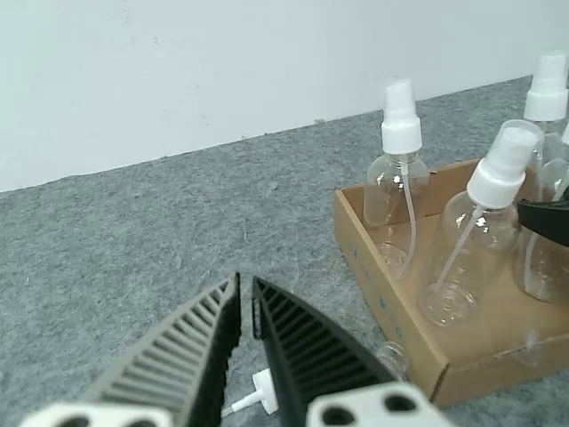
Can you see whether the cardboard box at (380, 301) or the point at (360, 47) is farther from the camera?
the point at (360, 47)
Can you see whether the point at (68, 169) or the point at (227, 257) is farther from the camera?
the point at (68, 169)
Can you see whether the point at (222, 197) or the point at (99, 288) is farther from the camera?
the point at (222, 197)
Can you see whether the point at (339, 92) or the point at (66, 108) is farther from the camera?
the point at (339, 92)
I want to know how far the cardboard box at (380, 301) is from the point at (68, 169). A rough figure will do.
37 cm
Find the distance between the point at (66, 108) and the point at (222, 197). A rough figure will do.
19 cm
